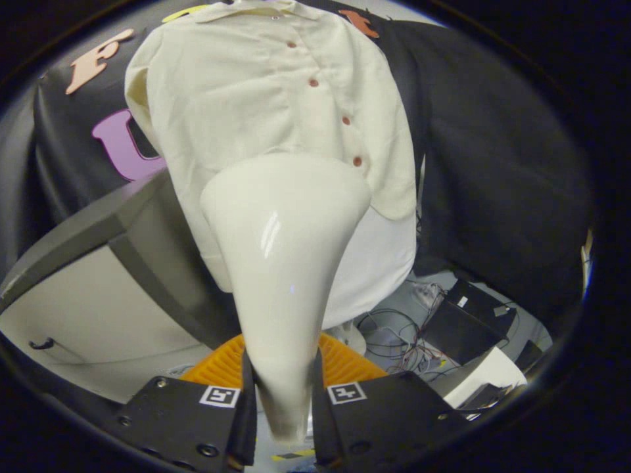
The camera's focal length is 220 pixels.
Prompt: Is it the point at <108, 292> or the point at <299, 106> that's farther from the camera?
Response: point at <299, 106>

Prompt: Is it the cream shirt located at <266, 98> or the point at <121, 147> that's farther from the camera?
Response: point at <121, 147>

Prompt: Is it the point at <365, 159> or the point at <388, 198> that's farther from the camera?
Response: point at <388, 198>

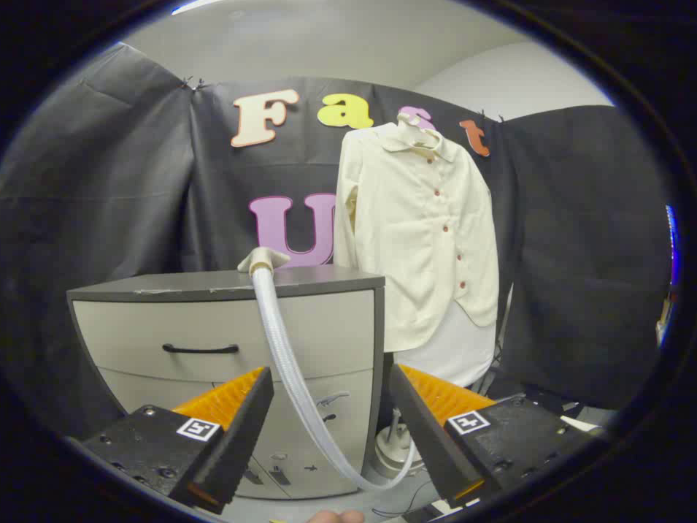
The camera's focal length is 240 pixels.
Prompt: Is it the grey drawer cabinet located at <225, 331> or the cream button-front shirt located at <419, 232> that's farther from the camera?
Response: cream button-front shirt

Prompt: Is it the point at <166, 161> or the point at <428, 121> that's farther from the camera?
Response: point at <428, 121>

Prompt: Is it the point at <487, 191> or the point at <200, 293> that's farther from the camera?
Response: point at <487, 191>

